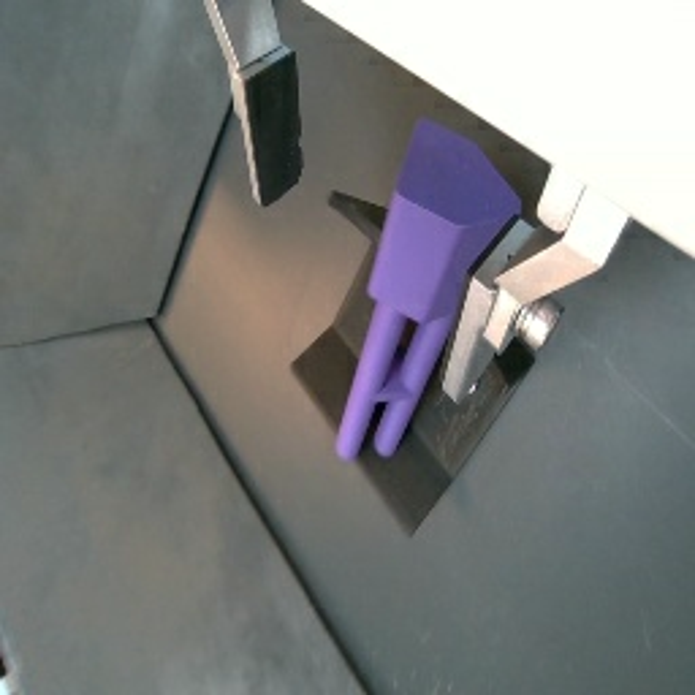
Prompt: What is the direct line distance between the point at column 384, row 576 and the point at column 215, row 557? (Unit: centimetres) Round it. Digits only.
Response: 15

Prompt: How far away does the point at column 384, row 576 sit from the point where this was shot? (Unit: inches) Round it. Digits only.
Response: 13

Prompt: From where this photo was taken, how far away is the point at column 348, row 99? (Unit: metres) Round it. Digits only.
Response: 0.31

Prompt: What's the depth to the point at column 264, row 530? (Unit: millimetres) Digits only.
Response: 366

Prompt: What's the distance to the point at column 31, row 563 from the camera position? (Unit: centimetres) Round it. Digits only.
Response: 36

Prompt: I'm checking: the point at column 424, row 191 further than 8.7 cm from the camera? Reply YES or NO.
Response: YES

